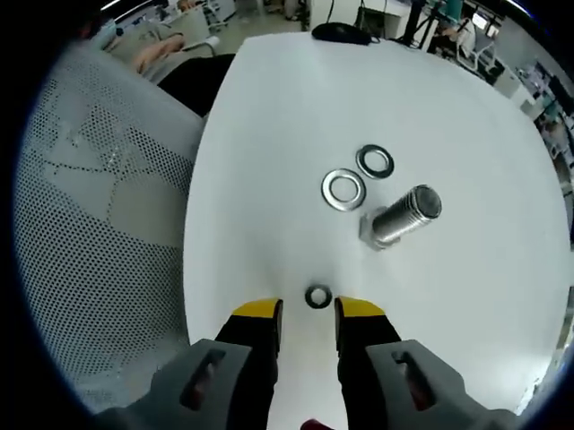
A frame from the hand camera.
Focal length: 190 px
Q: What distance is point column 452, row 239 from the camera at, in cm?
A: Approximately 13.7 centimeters.
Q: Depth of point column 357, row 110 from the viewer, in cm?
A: Its depth is about 17.8 centimeters.
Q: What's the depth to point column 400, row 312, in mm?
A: I'd estimate 123 millimeters.
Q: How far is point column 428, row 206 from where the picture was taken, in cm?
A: About 7.5 centimeters from the camera.
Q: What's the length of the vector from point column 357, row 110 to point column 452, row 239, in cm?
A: That's roughly 16.6 centimeters.
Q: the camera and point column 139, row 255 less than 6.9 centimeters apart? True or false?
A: false
